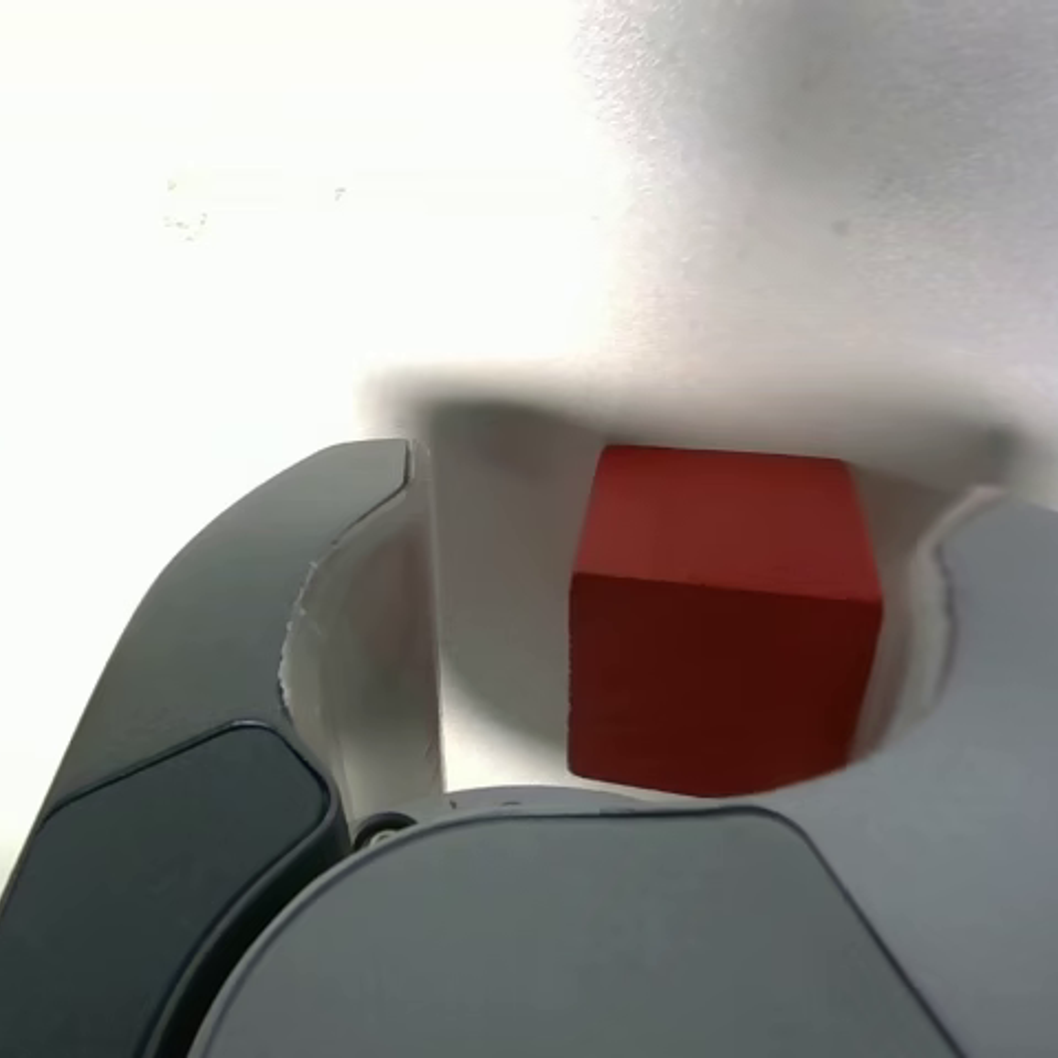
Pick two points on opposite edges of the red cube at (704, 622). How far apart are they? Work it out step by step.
Actual size ≈ 3.9 cm
Edge pixels: (570, 615), (878, 633)
Size in the image = √((878 − 570)² + (633 − 615)²) = 309 px
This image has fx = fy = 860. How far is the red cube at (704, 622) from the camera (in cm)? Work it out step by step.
Distance from the camera = focal length × actual size ÷ size in the image = 860 × 3.9 ÷ 309 = 10.9 cm
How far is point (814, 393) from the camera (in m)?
0.137
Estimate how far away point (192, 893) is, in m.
0.062
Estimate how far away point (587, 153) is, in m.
0.128
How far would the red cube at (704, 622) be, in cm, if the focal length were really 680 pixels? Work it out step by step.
Distance from the camera = focal length × actual size ÷ size in the image = 680 × 3.9 ÷ 309 = 8.6 cm
